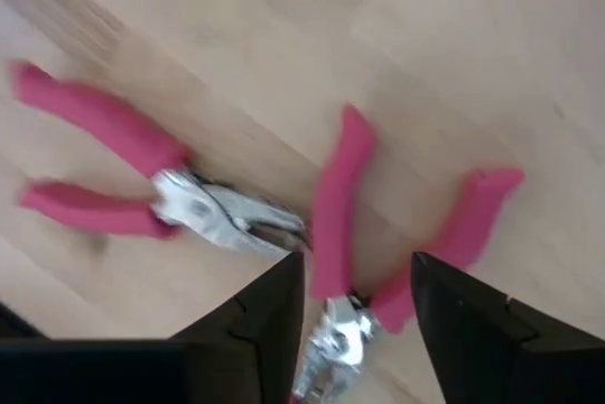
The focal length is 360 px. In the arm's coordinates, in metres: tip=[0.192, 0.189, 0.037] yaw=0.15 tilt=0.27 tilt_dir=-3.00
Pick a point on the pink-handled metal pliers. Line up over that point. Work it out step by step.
Pink-handled metal pliers: pixel (337, 242)
Spot straight below the gripper: (374, 216)
Offset right in the picture ≈ -0.013 m
Offset up in the picture ≈ -0.009 m
Picture right, in the arm's axes = (cos(yaw), sin(yaw)) = (cos(0.15), sin(0.15)) = (0.989, 0.149)
Picture up, in the arm's axes = (-sin(yaw), cos(yaw)) = (-0.149, 0.989)
Move = offset right * picture right + offset up * picture up = -0.013 * (0.989, 0.149) + (-0.009) * (-0.149, 0.989) = (-0.012, -0.011) m
New position = tip + move = (0.192, 0.189) + (-0.012, -0.011) = (0.180, 0.178) m
Distance to move = sqrt((-0.012)^2 + (-0.011)^2) = 0.016 m
Lined up to begin with (within 0.02 m)? 0.016 < 0.02, so yes
